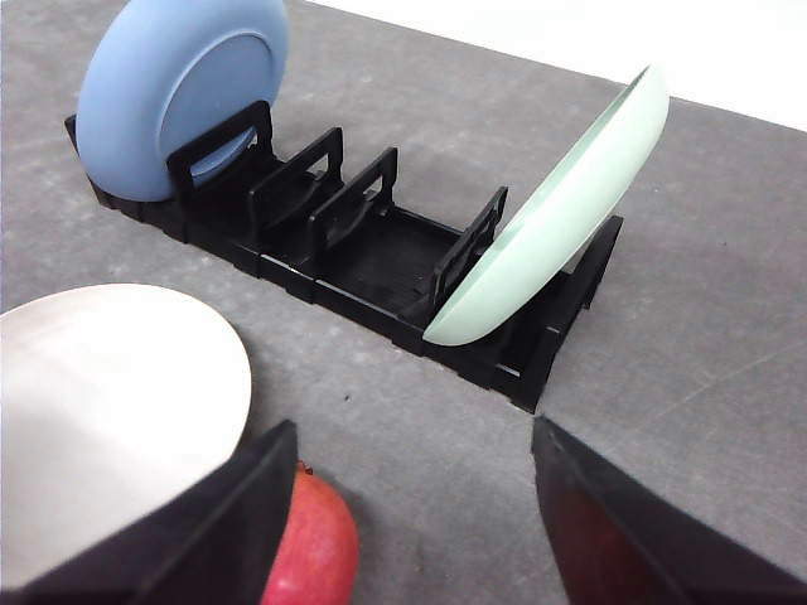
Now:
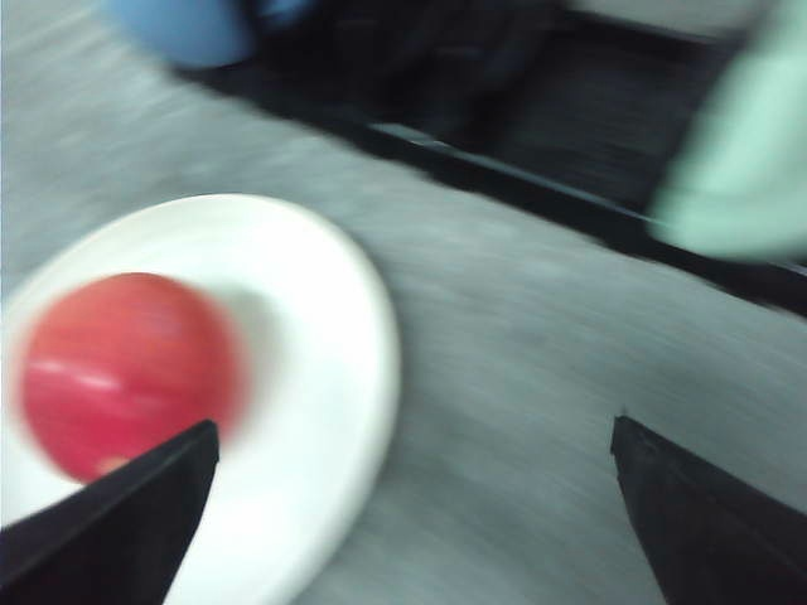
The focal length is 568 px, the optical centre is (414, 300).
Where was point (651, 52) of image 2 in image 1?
[436, 236]
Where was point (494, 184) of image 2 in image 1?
[332, 301]
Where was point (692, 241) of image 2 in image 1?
[424, 331]
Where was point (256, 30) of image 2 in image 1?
[182, 184]
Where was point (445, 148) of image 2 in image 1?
[302, 274]
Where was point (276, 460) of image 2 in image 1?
[152, 469]
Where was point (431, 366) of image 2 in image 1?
[275, 411]
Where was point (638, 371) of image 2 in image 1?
[405, 418]
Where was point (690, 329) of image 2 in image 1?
[438, 396]
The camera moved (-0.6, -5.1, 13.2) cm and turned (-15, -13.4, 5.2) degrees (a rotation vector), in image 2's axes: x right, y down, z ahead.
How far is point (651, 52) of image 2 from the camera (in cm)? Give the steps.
Match in image 1: (436, 236)
Lens distortion: small
Without the rotation = (436, 236) rotated by (15, 13.4, -5.2) degrees = (566, 62)
Parallax in x = 566 - 651 = -85 px
Pixels from centre = 566 - 414 = 152 px
Depth = (focal length × move right - pixels from centre × move ahead) / parallax = (568 × (-0.6) - 152 × 13.2) / (-85) = (-340.8 - 2006.4) / (-85) = -2347.2 / (-85) = 27.6 cm
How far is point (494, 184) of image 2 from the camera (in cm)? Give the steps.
Match in image 1: (332, 301)
Lens distortion: small
Without the rotation = (332, 301) rotated by (15, 13.4, -5.2) degrees = (459, 150)
Parallax in x = 459 - 494 = -35 px
Pixels from centre = 459 - 414 = 45 px
Depth = (focal length × move right - pixels from centre × move ahead) / parallax = (568 × (-0.6) - 45 × 13.2) / (-35) = (-340.8 - 594) / (-35) = -934.8 / (-35) = 26.7 cm
